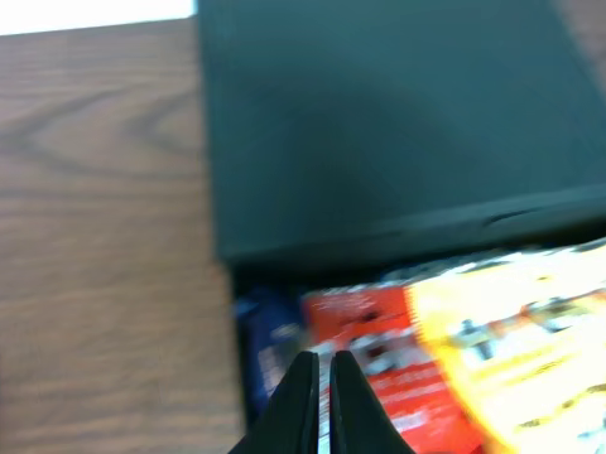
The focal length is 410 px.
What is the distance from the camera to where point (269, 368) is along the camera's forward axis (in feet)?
0.54

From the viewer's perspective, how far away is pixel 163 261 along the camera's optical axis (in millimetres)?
252

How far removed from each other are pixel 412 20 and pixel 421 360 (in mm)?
174

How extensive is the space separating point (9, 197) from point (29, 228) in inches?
1.12

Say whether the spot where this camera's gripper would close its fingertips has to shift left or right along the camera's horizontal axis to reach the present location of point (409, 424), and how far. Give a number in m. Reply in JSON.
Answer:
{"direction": "right", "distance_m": 0.040}

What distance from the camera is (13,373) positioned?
0.23m

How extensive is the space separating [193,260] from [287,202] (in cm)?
10.1

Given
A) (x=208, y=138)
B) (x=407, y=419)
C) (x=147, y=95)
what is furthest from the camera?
(x=147, y=95)

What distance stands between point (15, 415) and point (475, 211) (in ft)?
0.84

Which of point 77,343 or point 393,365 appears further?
point 77,343

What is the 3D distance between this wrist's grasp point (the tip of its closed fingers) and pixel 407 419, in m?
0.09

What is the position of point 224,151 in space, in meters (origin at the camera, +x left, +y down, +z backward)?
(0.035, -0.034, -0.187)

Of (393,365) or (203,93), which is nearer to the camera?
(393,365)

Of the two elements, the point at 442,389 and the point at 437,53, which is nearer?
the point at 442,389

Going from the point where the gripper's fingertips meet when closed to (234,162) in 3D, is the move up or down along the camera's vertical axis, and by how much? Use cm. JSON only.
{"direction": "up", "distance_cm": 6.3}

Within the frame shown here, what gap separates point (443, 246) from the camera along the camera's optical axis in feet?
0.65

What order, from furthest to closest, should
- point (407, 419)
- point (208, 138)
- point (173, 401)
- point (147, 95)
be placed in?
1. point (147, 95)
2. point (173, 401)
3. point (208, 138)
4. point (407, 419)

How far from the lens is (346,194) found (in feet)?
0.58

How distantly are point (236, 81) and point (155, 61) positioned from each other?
143 millimetres

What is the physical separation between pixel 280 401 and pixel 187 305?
0.610 ft

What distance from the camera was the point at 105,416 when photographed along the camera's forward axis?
221 mm

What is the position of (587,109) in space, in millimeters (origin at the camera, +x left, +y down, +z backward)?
(-140, -58, -193)

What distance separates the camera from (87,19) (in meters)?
0.33

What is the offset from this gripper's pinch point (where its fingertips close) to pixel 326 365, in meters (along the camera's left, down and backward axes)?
(-0.006, 0.025, -0.078)

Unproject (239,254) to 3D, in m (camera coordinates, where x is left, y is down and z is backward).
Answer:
(0.026, 0.011, -0.170)

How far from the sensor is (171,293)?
245 mm

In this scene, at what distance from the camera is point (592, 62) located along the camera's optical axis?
0.31 meters
